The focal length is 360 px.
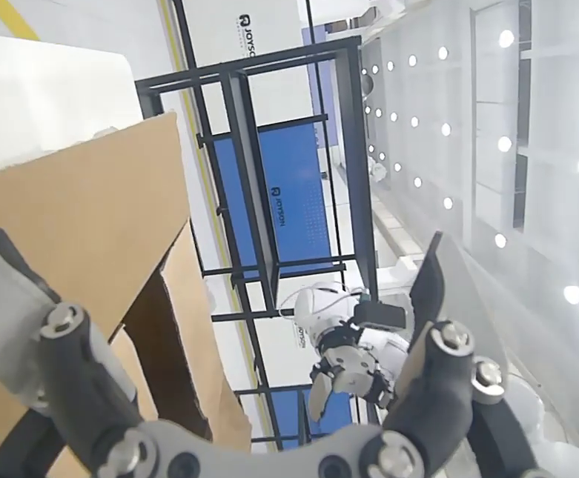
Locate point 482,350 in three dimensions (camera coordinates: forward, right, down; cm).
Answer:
(9.1, 4.7, 2.7)

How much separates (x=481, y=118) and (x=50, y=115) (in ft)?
19.845

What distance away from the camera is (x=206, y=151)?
321.2 centimetres

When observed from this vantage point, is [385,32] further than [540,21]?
Yes

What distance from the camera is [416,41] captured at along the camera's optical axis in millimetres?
6257

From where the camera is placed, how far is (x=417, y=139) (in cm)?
671.0

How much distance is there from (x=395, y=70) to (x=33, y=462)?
7826 mm

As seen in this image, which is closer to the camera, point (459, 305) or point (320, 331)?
point (459, 305)

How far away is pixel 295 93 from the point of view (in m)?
2.949

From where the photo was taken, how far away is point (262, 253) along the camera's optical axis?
3.687ft

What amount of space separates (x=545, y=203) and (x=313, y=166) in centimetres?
330.9

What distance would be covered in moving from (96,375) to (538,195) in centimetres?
564.4

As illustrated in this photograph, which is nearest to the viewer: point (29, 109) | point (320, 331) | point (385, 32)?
point (29, 109)

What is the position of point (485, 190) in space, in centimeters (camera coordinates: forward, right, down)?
(547.3, 294.5, -72.5)

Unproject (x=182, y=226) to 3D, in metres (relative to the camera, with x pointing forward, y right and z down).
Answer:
(0.355, -0.109, -0.013)

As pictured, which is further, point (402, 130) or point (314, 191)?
point (402, 130)

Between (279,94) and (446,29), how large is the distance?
428.0 cm

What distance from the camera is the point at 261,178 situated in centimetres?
129.4

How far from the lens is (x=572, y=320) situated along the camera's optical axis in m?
4.457

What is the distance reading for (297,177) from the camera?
326.2cm

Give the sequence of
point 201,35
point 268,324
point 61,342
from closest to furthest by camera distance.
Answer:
point 61,342
point 201,35
point 268,324

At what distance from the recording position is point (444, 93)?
5.942 m

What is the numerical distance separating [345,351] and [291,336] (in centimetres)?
323.8
